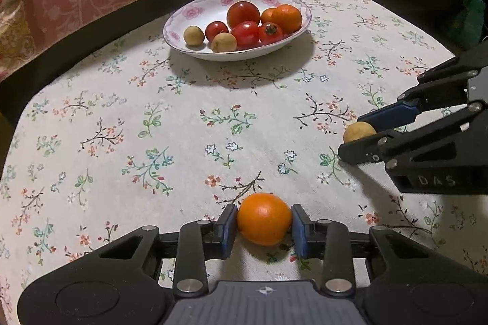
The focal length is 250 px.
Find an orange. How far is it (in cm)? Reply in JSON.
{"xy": [263, 217], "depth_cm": 13.5}
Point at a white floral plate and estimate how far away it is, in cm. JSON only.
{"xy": [205, 10], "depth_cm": 31.9}
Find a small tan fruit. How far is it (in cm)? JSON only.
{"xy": [355, 130], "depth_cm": 18.5}
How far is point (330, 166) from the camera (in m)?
0.194
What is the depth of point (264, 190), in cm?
18.4
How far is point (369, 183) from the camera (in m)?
0.183
